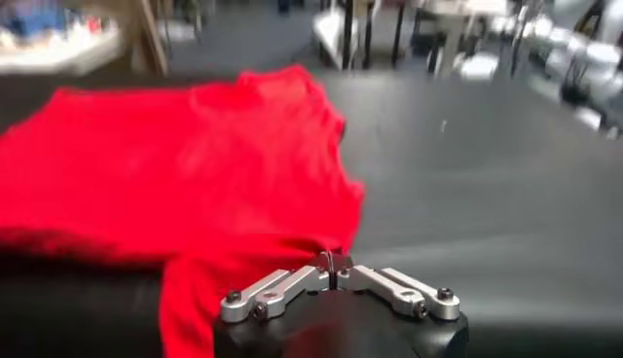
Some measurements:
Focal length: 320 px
Query: Find the difference in distance from the camera, the spot at (575, 53) versus the spot at (49, 273).
Result: 1018 mm more distance.
Query: How far is the spot at (503, 37) from where the picture was taken?
Result: The depth is 1377 mm.
Query: Could you estimate how far the spot at (192, 49) is from the camera?
Result: Depth: 3735 mm.
Query: Please tell me the depth of the spot at (386, 228) as seen from the camera.
Result: It's roughly 340 mm from the lens.
Query: Find the distance between the spot at (386, 228) and the spot at (575, 53).
Result: Somewhere around 1509 mm.
Query: Work out how far the spot at (87, 226) is from the camera's viewpoint.
Result: The camera is 303 mm from the spot at (87, 226).
Query: please estimate depth for the spot at (224, 177)
Result: Looks like 398 mm.
